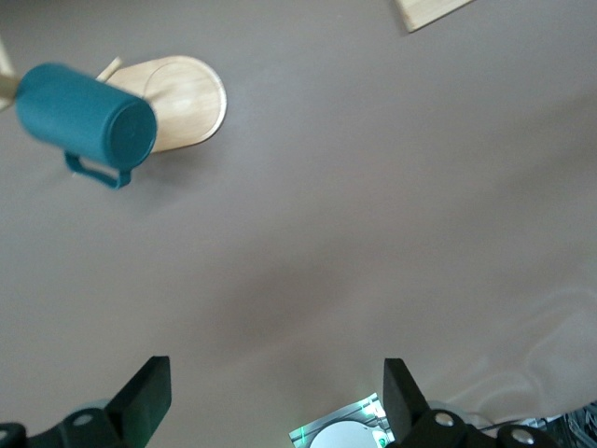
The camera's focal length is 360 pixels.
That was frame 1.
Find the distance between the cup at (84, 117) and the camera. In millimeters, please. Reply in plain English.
Roughly 322 mm.
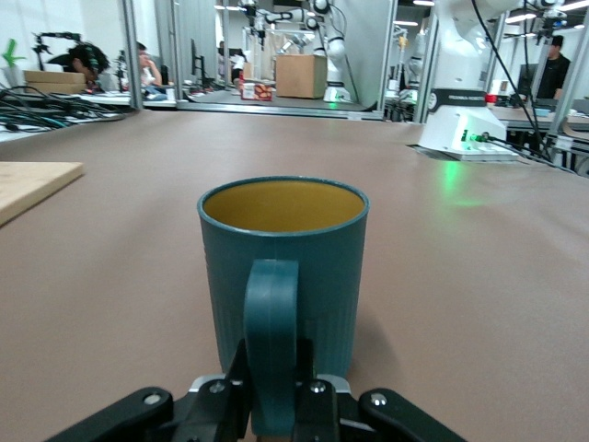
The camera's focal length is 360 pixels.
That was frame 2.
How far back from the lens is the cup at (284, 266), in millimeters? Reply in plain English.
Roughly 132 mm.
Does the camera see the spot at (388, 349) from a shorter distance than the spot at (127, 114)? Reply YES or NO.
YES
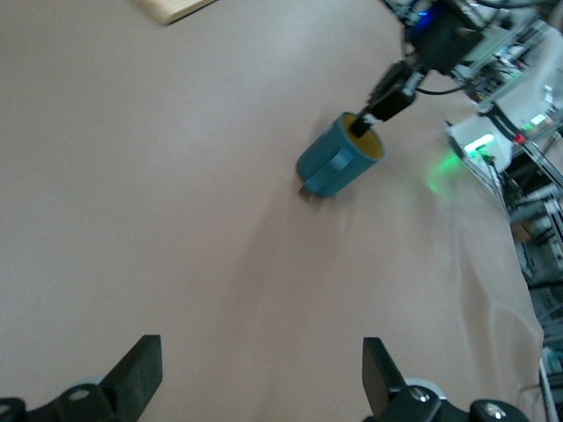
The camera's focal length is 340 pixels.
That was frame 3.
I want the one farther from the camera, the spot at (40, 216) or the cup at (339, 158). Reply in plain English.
It's the cup at (339, 158).
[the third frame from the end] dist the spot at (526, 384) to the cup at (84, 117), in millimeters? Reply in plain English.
About 936 mm.
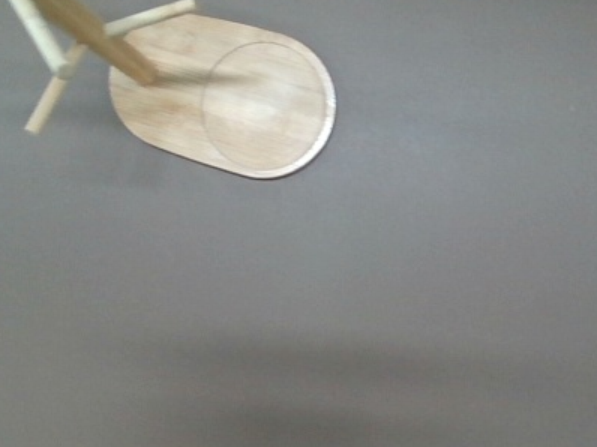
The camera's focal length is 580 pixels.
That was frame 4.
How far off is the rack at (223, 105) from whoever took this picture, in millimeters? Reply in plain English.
Roughly 568 mm.
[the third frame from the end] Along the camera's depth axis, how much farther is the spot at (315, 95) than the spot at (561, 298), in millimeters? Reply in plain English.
Something like 2470 mm.
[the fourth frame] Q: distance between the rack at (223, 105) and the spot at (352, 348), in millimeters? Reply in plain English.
Looks like 265 mm.
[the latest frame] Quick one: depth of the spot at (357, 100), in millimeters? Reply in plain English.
Close to 566 mm.
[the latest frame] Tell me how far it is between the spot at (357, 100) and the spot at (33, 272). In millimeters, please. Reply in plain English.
Estimated: 363 mm.
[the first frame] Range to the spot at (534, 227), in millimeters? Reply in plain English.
Depth: 714 mm.
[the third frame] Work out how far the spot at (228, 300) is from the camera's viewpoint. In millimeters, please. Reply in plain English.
Depth: 319 mm.
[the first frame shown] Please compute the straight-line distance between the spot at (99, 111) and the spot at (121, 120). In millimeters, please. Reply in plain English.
Best guess: 19 mm.
